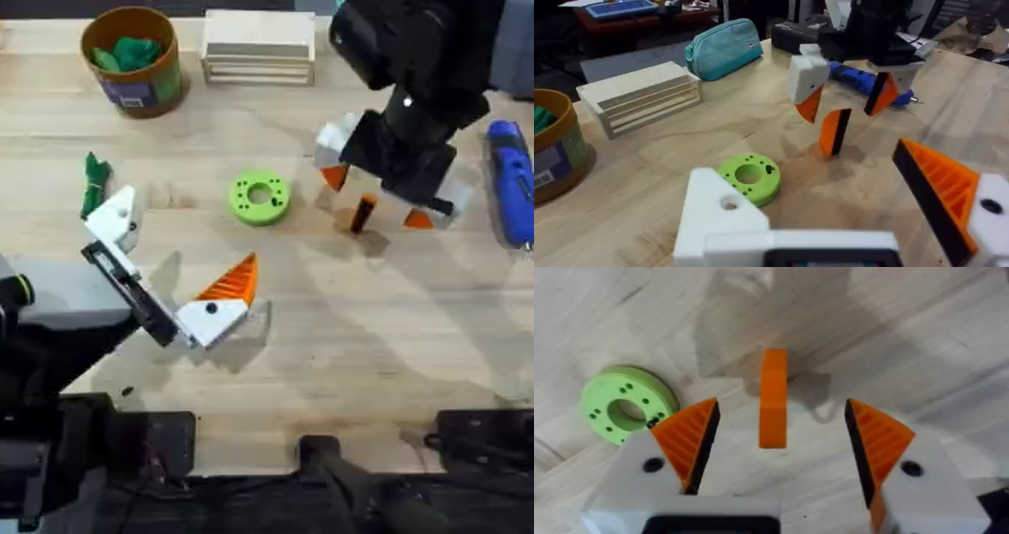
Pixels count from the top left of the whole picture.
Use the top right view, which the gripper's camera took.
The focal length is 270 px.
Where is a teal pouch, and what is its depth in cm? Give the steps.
Location: (722, 45)
Edges: (712, 27), (733, 70)
Apparent size = √((733 − 712)² + (70 − 27)²) = 48 px
Real size ≈ 10.6 cm
Distance from the camera = focal length × real size ÷ apparent size = 270 × 10.6 ÷ 48 = 59.6 cm
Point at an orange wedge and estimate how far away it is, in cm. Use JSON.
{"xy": [938, 185], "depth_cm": 13.2}
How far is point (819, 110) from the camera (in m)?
0.539
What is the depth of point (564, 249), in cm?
29.7
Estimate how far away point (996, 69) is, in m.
0.739
